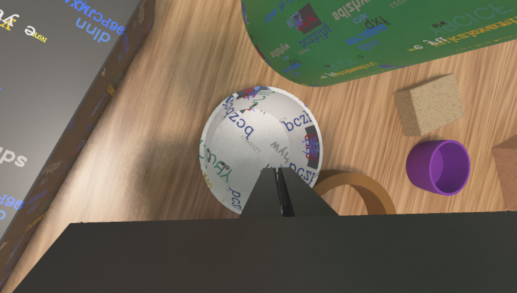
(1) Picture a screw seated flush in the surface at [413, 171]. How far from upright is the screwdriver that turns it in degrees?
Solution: 83 degrees.
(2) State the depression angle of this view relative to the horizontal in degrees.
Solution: 70 degrees.
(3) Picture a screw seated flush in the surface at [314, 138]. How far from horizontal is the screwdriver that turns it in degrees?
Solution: 10 degrees.
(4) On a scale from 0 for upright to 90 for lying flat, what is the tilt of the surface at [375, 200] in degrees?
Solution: 0 degrees.
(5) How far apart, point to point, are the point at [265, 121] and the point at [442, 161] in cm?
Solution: 17.7 cm.
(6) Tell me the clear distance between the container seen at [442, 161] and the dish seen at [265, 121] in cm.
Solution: 10.2 cm.
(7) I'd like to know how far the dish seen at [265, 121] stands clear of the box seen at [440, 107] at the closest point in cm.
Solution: 9.7 cm.
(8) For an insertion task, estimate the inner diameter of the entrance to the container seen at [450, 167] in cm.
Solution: 4.2 cm.
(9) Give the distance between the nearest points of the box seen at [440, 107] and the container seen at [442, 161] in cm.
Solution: 0.9 cm.
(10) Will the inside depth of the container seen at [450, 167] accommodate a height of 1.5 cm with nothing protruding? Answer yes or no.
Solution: Yes.
